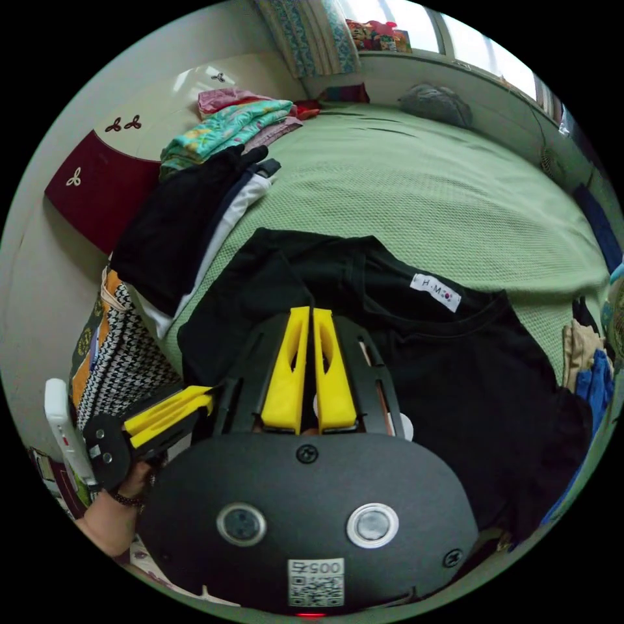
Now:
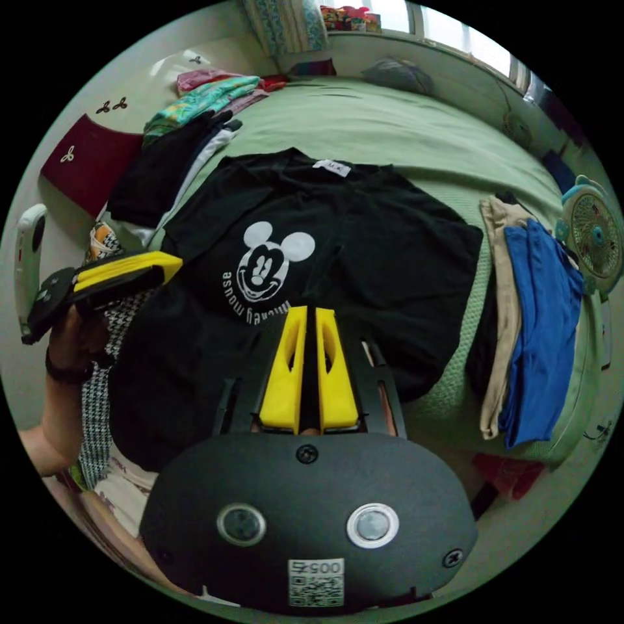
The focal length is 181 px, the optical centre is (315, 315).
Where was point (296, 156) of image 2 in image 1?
[375, 251]
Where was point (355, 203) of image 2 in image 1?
[463, 362]
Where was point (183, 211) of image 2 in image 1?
[208, 311]
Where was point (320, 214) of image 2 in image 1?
[421, 379]
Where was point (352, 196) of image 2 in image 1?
[460, 348]
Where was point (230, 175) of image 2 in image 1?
[275, 268]
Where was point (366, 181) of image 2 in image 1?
[475, 320]
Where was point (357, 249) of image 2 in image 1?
[457, 435]
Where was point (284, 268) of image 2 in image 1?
hidden
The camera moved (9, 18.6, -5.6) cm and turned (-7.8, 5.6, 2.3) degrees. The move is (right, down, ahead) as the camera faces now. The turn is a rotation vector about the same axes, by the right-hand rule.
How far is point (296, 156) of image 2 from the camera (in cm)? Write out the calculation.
Same point in image 1: (375, 251)
Lens distortion: too large to triangulate
Depth ≈ 26.9 cm
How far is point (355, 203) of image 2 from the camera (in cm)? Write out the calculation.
Same point in image 1: (463, 362)
Lens distortion: too large to triangulate
Depth ≈ 23.4 cm
